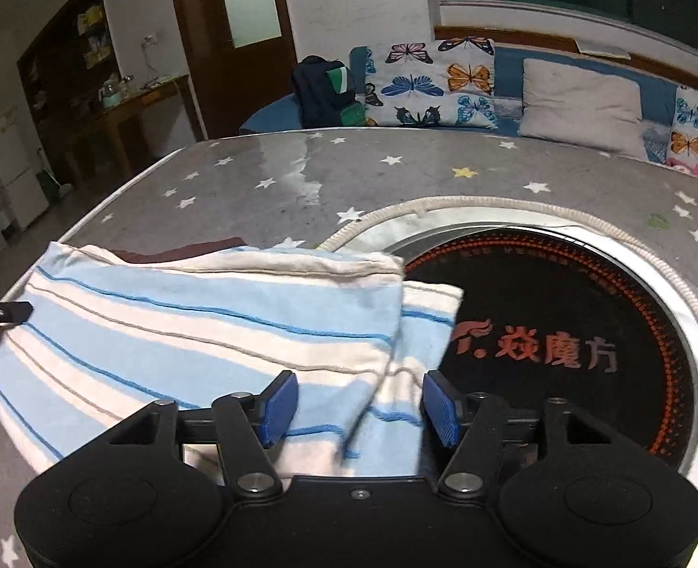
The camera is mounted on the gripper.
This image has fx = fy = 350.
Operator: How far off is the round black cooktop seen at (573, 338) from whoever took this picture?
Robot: 6.7 inches
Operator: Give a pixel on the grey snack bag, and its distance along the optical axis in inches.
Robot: not in frame
